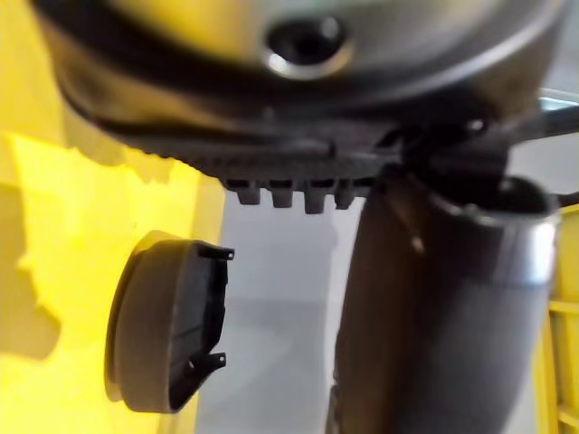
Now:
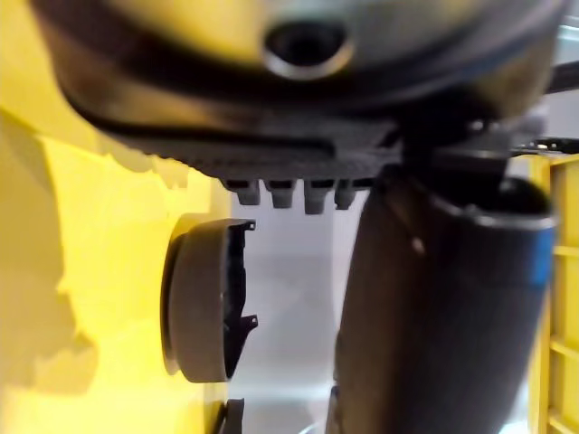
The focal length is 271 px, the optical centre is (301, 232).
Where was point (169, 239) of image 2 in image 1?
[132, 251]
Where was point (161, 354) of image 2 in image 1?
[102, 377]
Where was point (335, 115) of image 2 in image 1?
on the gripper
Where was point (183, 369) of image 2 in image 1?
[124, 395]
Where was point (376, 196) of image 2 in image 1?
on the gripper
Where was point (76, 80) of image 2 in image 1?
on the gripper
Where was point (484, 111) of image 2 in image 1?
on the gripper
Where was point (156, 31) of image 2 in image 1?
on the gripper
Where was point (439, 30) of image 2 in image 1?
moved
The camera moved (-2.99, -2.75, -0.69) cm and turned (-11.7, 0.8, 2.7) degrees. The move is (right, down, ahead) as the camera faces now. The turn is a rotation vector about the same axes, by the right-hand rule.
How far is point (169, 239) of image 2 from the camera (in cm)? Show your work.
Match in image 1: (132, 251)
Lens distortion: small
With the camera's turn undone = (132, 251) rotated by (11.7, -0.8, -2.7) degrees = (126, 204)
Parallax in x = 126 − 169 = -43 px
Pixels from centre = 126 − 301 = -175 px
Depth = (focal length × move right − pixels from centre × move ahead) ÷ parallax = (271 × (-2.99) − (-175) × (-0.69)) ÷ (-43) = (-810.29 − 120.75) ÷ (-43) = -931.04 ÷ (-43) = 21.7 cm
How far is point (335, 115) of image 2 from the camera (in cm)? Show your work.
Match in image 1: it moves with the camera, so can't triangulate
Depth ≈ 4.8 cm
